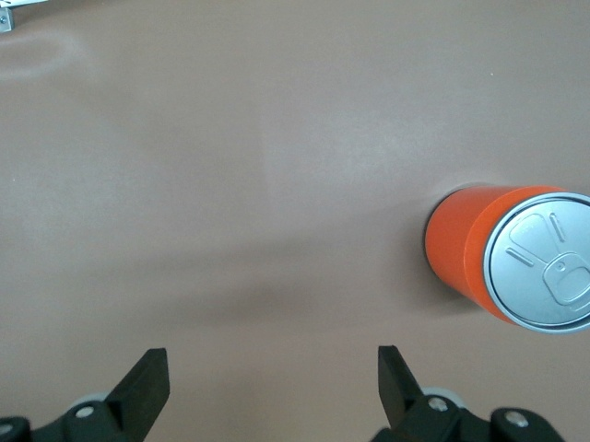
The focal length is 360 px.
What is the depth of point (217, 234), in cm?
63.3
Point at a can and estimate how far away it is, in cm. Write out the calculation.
Location: (509, 246)
Endpoints: (507, 187), (507, 320)
Size in the image = 320 - 187 = 133 px
Physical size ≈ 16.5 cm
Depth = focal length · physical size / size in the image = 360 · 16.5 / 133 = 44.7 cm
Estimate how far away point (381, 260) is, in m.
0.621
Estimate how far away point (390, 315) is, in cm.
63.0
